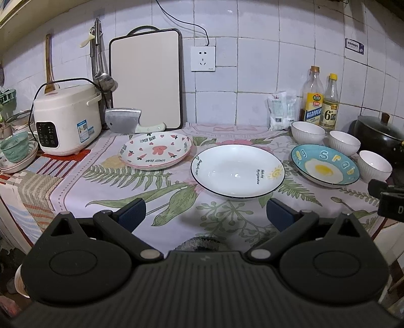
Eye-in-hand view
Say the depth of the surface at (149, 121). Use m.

approximately 0.660 metres

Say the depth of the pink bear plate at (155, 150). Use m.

approximately 0.524 metres

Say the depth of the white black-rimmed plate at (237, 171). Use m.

approximately 0.423 metres

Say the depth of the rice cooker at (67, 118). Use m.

approximately 0.455 metres

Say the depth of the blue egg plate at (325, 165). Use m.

approximately 0.433 metres

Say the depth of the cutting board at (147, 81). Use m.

approximately 0.607 metres

